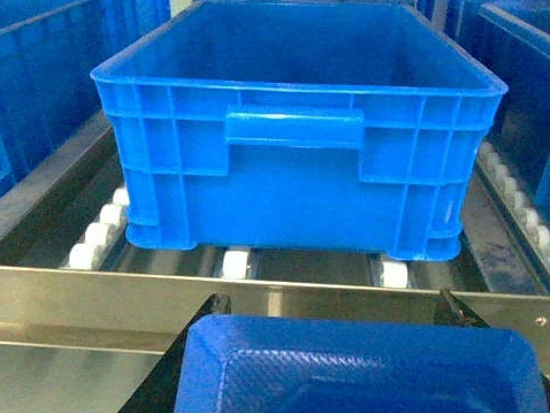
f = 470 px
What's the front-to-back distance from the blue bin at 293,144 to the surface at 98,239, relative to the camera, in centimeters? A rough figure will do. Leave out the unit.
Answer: 12
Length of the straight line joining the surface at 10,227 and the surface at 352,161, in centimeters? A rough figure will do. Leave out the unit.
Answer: 32
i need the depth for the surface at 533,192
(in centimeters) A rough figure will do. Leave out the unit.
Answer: 52
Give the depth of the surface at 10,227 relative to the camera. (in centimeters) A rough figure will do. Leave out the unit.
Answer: 44
